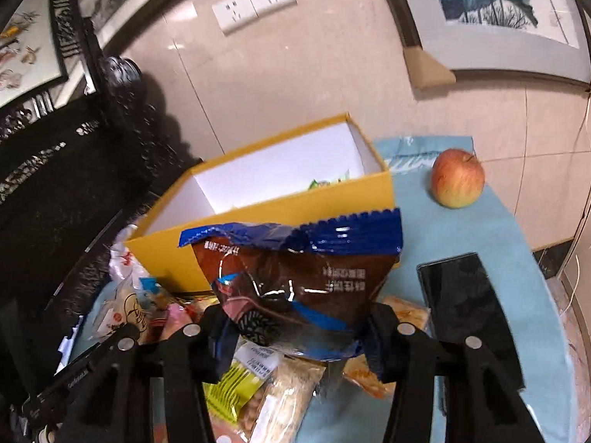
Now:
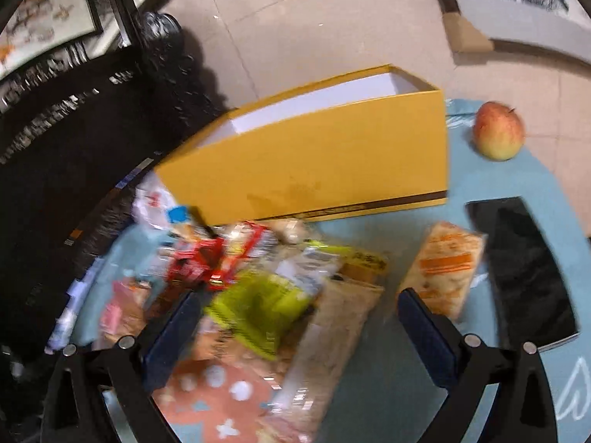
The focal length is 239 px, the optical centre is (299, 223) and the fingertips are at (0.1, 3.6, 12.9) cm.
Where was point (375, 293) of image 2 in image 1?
[319, 371]
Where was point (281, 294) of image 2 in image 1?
[238, 378]
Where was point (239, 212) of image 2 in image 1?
[204, 284]
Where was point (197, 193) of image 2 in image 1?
[165, 266]
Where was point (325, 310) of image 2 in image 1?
[277, 386]
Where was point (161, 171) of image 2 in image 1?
[130, 244]
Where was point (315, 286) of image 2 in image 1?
[266, 371]
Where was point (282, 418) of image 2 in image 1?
out of view
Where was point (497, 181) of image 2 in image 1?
[453, 235]
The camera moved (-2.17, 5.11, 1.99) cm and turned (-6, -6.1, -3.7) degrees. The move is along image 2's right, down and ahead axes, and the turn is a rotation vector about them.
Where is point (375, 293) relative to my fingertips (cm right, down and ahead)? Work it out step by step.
Same point in image 1: (319, 371)
Lens distortion: too large to triangulate
Depth by eye ≈ 13.9 cm
Right of the camera ≈ 4.7 cm
Down from the camera ≈ 4.3 cm
From the fingertips = (right, down, depth) - fingertips = (4.7, 4.3, 13.9) - (0.1, 3.6, 12.9) = (4.6, 0.7, 1.0) cm
Between the fingers? maybe
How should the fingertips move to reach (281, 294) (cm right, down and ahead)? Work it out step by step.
Same point in image 1: (238, 378)
Lens distortion: too large to triangulate
Depth by eye ≈ 15.8 cm
Right of the camera ≈ -1.3 cm
Down from the camera ≈ 4.8 cm
From the fingertips = (right, down, depth) - fingertips = (-1.3, 4.8, 15.8) - (0.1, 3.6, 12.9) = (-1.4, 1.2, 2.9) cm
Between the fingers? no
